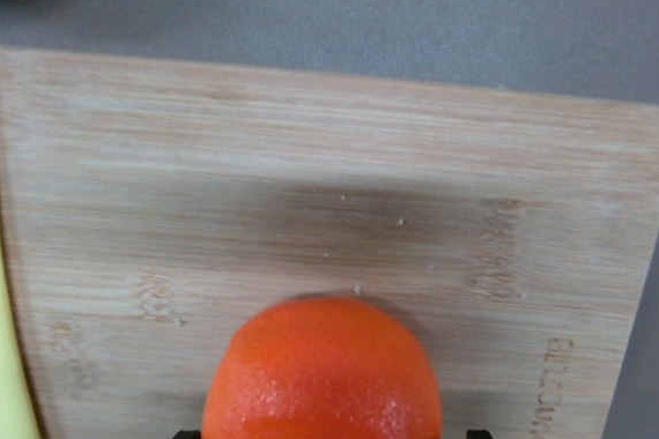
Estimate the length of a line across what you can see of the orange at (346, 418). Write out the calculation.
Physical span ≈ 7.0 cm
Endpoints: (204, 418), (441, 418)
Span in pixels = 441 − 204 = 237 px
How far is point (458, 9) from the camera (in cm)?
14.7
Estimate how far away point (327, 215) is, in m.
0.15
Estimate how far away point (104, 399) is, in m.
0.18
